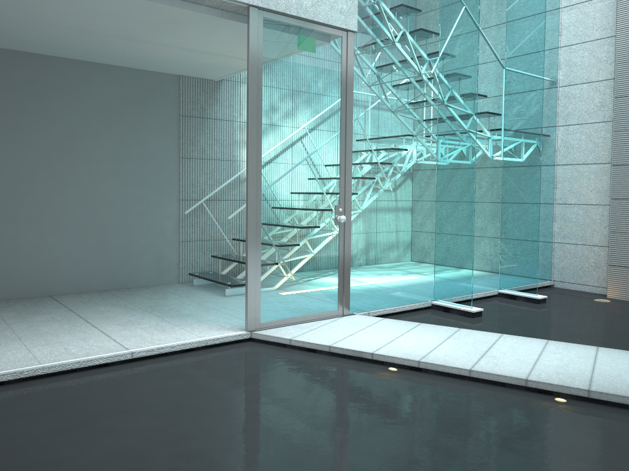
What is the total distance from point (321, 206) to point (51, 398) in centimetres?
202

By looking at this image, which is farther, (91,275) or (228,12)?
(91,275)

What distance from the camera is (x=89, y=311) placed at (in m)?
4.00

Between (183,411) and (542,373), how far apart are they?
1.74 m

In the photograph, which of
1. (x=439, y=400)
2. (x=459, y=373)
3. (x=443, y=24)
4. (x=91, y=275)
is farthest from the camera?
(x=91, y=275)

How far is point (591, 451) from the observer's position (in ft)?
6.63

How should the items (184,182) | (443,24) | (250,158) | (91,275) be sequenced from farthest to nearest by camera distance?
(184,182) → (91,275) → (443,24) → (250,158)

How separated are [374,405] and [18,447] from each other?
1.42 metres

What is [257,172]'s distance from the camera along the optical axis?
11.3ft

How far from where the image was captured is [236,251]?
5.65m

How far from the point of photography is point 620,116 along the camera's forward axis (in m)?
4.98

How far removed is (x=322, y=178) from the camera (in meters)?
3.78

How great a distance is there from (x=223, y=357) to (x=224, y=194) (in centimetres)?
265

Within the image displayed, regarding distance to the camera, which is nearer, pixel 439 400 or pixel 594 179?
pixel 439 400

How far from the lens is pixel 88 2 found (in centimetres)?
323

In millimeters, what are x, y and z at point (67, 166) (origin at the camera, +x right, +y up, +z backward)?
(-2093, 426, -4620)

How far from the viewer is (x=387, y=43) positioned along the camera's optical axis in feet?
13.5

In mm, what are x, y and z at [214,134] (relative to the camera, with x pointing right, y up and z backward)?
(-1002, 820, -5434)

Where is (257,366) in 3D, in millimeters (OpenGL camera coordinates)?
(-312, -816, -2960)

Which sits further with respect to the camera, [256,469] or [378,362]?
[378,362]

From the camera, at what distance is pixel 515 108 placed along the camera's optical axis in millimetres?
4971

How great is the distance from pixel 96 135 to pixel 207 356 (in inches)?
101

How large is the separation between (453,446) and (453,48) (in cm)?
326
